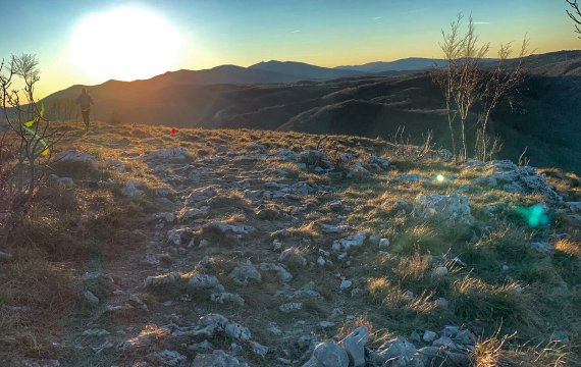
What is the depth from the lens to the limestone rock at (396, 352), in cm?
378.3
